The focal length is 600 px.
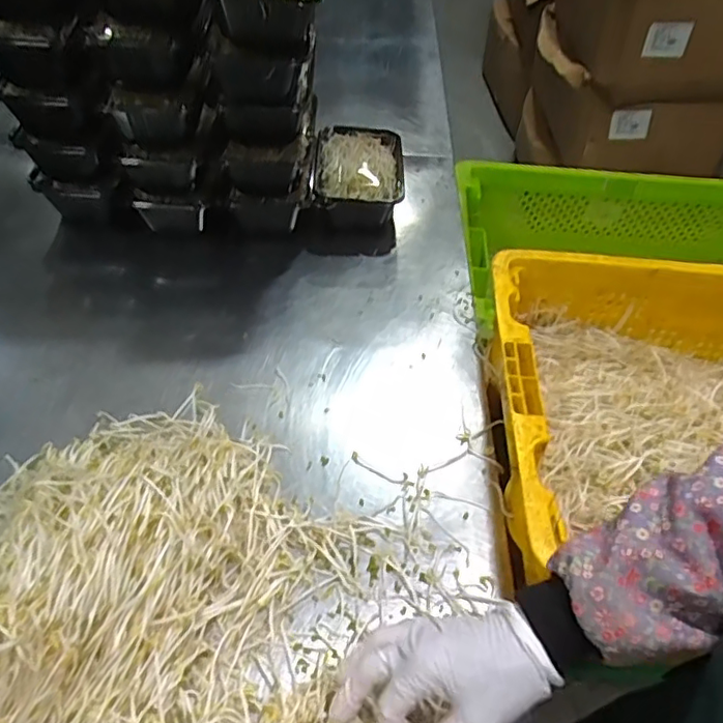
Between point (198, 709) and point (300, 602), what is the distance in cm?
11.3

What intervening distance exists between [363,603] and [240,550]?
4.77 inches

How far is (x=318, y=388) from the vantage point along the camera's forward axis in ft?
2.241

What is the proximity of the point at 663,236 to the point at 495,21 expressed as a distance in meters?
1.536

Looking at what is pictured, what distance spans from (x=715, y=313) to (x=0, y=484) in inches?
33.39

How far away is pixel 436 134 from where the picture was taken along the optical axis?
3.347 ft

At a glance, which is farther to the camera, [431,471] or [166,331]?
[166,331]

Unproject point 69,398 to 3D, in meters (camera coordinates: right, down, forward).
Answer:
(-0.318, 0.040, 0.658)

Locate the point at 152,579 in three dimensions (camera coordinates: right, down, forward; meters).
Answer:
(-0.170, 0.178, 0.491)

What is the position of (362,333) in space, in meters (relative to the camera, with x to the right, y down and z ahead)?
(0.001, -0.035, 0.743)

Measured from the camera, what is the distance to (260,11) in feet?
1.911

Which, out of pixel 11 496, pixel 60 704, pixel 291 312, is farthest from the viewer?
pixel 291 312

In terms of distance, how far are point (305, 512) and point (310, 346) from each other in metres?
0.220

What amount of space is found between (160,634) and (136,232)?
1.775ft

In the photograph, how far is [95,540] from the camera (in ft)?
1.581

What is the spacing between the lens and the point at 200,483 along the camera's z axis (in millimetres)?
551

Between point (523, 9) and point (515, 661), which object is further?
point (523, 9)

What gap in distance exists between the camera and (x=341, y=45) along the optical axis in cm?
114.7

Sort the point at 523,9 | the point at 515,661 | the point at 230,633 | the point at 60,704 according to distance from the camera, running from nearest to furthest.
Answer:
the point at 515,661
the point at 60,704
the point at 230,633
the point at 523,9

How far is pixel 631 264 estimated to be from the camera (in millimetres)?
722

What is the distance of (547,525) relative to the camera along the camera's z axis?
49.7cm

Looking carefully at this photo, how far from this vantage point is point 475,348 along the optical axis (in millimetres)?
738

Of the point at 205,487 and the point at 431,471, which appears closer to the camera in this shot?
the point at 205,487
